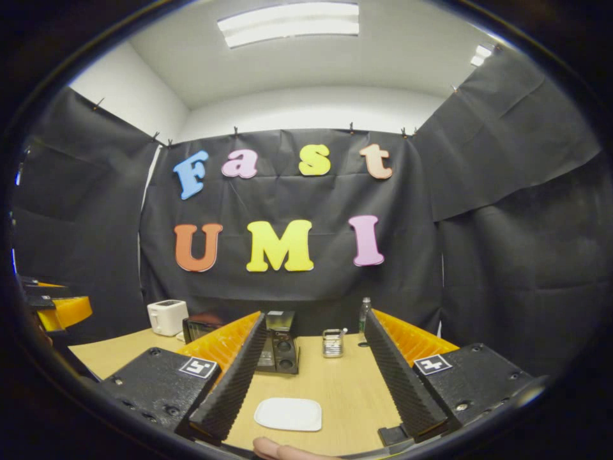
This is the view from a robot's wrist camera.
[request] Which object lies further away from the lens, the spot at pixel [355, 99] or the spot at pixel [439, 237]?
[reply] Of the spot at pixel [355, 99] and the spot at pixel [439, 237], the camera is farther from the spot at pixel [355, 99].
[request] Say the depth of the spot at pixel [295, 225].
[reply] Measured from the camera, the spot at pixel [295, 225] is 111.3 cm away.
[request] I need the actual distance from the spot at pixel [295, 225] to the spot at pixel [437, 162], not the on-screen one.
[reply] The Euclidean distance from the spot at pixel [295, 225] to the spot at pixel [437, 162] measures 96.3 cm.
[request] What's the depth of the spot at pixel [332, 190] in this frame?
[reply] Relative to the camera, the spot at pixel [332, 190] sits at a depth of 117.0 cm.
